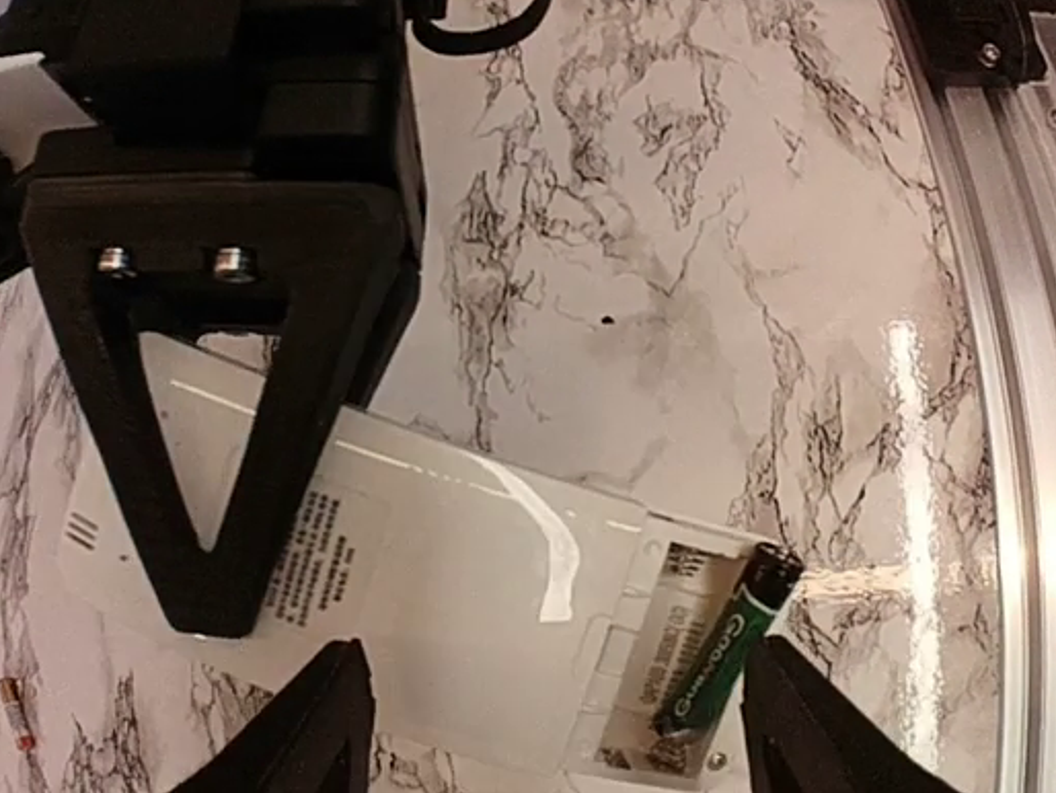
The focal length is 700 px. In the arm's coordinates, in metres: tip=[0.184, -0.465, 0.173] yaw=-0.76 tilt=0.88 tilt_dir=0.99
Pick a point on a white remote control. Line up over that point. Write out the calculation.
White remote control: at (457, 572)
Going straight down, the gripper lands at: (580, 669)
Error right in the picture ≈ -0.019 m
Error up in the picture ≈ 0.017 m
Picture right, in the arm's axes = (cos(yaw), sin(yaw)) = (cos(-0.76), sin(-0.76)) = (0.725, -0.689)
Picture up, in the arm's axes = (-sin(yaw), cos(yaw)) = (0.689, 0.725)
Move = error right × picture right + error up × picture up = -0.019 × (0.725, -0.689) + 0.017 × (0.689, 0.725) = (-0.002, 0.025) m
Goal = tip + move = (0.184, -0.465) + (-0.002, 0.025) = (0.182, -0.440) m
Distance to move = √((-0.002)² + 0.025²) = 0.025 m
Lined up before moving (within 0.02 m)? 0.025 ≥ 0.02, so no
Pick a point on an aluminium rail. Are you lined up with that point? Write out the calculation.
Aluminium rail: at (1030, 428)
Going straight down, the gripper lands at: (580, 669)
Error right in the picture ≈ 0.157 m
Error up in the picture ≈ 0.064 m
Picture right, in the arm's axes = (cos(yaw), sin(yaw)) = (cos(-0.76), sin(-0.76)) = (0.725, -0.689)
Picture up, in the arm's axes = (-sin(yaw), cos(yaw)) = (0.689, 0.725)
Move = error right × picture right + error up × picture up = 0.157 × (0.725, -0.689) + 0.064 × (0.689, 0.725) = (0.158, -0.062) m
Goal = tip + move = (0.184, -0.465) + (0.158, -0.062) = (0.342, -0.527) m
Distance to move = √(0.158² + (-0.062)²) = 0.170 m
Lined up (within 0.02 m)? 0.170 ≥ 0.02, so no
